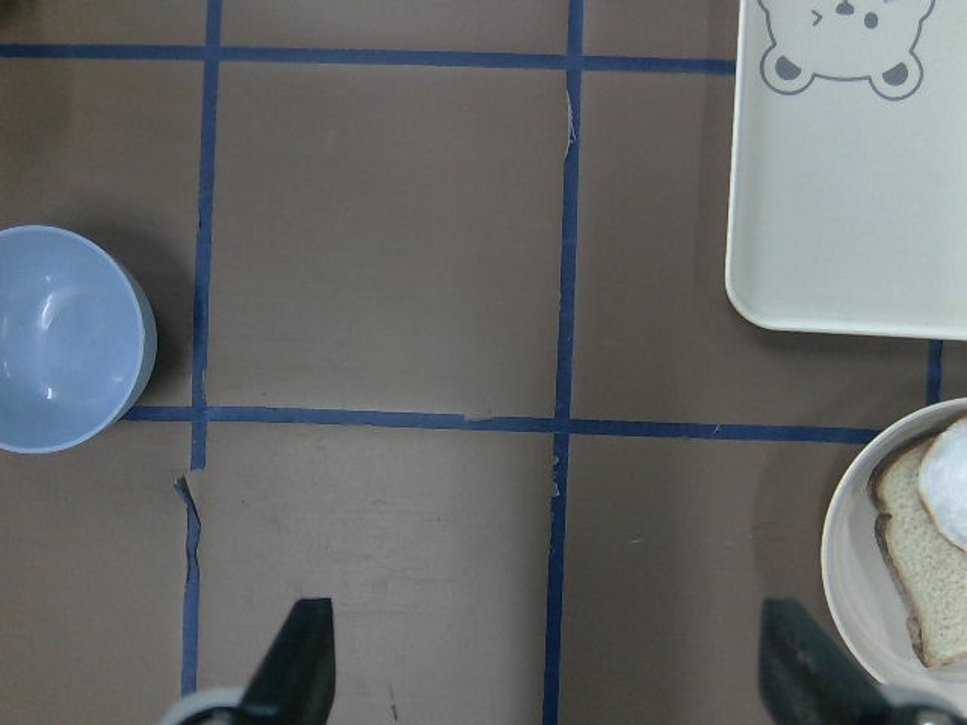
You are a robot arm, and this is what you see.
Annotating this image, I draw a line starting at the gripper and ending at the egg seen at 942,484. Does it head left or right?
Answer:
right
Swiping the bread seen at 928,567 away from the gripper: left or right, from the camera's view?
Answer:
right
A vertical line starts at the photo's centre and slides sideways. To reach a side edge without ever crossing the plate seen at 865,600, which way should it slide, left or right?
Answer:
left
